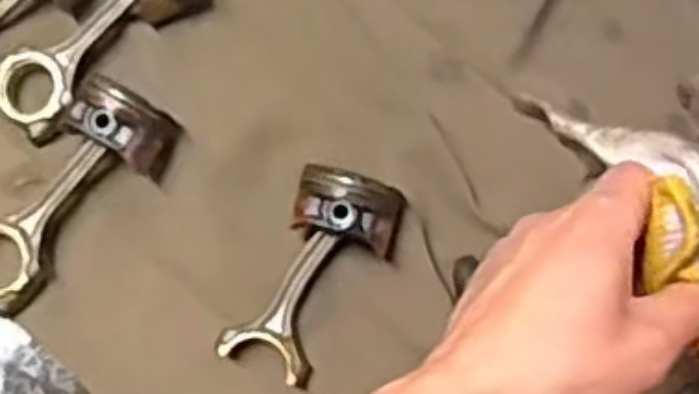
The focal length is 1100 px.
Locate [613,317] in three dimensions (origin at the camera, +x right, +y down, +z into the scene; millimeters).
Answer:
(98, 45, 410)

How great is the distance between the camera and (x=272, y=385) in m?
0.732

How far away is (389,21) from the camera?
0.792 metres

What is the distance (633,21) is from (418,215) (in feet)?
0.708

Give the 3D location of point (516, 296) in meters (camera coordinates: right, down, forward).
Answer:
(0.062, 0.037, 0.412)

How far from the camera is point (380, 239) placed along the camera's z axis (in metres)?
0.714

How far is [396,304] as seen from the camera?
0.745 meters

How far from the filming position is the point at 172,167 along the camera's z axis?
76.5 cm

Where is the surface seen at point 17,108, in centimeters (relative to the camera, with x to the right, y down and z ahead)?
(-23.7, -6.3, 78.1)

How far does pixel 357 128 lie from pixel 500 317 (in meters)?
0.379

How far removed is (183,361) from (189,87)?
19.2cm

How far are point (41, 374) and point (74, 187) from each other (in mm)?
128

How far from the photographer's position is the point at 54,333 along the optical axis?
2.446 feet

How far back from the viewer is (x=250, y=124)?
774mm

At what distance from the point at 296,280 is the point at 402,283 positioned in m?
0.071

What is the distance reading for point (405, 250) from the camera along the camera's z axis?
747 millimetres

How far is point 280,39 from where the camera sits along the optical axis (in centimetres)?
78.6

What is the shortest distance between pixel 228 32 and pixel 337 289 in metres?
0.202
